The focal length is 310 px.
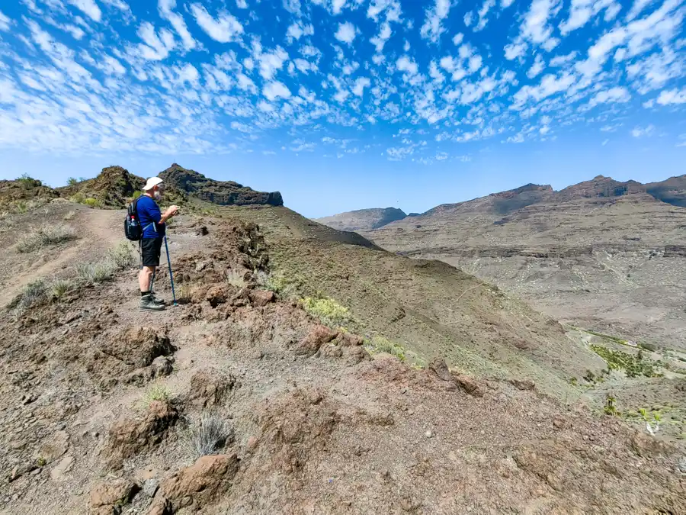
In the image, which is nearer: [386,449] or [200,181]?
[386,449]

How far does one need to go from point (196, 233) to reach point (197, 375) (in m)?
8.42

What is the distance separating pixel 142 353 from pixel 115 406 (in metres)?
0.74

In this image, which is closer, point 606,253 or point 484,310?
point 484,310

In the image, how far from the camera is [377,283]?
20938mm

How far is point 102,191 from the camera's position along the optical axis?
54.7 ft

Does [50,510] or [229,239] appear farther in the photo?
[229,239]

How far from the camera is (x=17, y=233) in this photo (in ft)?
31.5

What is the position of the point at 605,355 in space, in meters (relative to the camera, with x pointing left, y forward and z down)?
(-17.03, 20.19, 6.33)

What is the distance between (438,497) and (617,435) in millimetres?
2059

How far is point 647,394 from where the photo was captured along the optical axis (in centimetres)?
862

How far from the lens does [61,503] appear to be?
2080 mm

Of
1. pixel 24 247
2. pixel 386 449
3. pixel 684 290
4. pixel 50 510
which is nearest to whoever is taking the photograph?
pixel 50 510

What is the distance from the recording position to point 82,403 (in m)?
2.97

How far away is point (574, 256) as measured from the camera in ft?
190

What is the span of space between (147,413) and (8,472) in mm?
861

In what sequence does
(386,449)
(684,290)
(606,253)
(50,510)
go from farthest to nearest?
(606,253)
(684,290)
(386,449)
(50,510)

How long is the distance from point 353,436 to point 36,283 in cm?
634

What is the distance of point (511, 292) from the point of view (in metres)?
48.5

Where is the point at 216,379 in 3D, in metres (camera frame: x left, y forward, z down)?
(1.40, 3.46, 1.36)

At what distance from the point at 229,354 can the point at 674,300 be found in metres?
59.2

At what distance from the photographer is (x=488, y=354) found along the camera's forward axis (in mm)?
14289

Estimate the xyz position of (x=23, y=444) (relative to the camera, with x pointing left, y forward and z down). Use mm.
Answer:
(2523, 2457, 1474)
